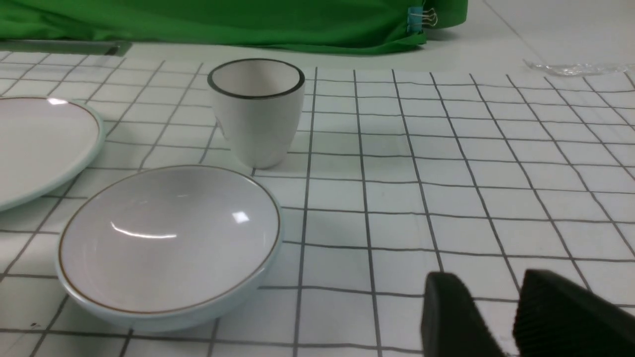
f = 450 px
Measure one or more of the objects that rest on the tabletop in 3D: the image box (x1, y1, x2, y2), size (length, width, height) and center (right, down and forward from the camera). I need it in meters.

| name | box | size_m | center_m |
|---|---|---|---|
| white bowl | [56, 166, 283, 332] | [0.133, 0.124, 0.046] | [-0.090, 0.047, 0.290] |

